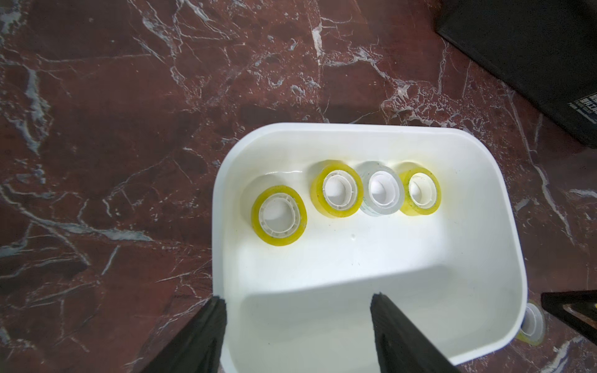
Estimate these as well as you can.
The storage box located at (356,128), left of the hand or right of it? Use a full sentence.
The side of the gripper that the storage box located at (356,128) is on is the right.
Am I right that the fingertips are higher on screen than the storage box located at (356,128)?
No.
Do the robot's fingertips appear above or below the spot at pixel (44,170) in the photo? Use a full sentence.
In the photo, the robot's fingertips are below the spot at pixel (44,170).
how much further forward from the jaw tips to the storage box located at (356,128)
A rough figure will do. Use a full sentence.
Measured along the approach axis, the fingertips are short of the storage box located at (356,128) by 0.10 meters.
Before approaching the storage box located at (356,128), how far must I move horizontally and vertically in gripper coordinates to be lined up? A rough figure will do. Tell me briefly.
Shift 0.04 meters right and 0.05 meters up.
